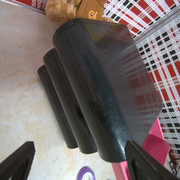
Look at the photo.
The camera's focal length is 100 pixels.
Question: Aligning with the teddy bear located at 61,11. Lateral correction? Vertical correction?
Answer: Move 46 mm to the left and 143 mm up.

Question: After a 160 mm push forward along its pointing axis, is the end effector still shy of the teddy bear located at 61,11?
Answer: Yep

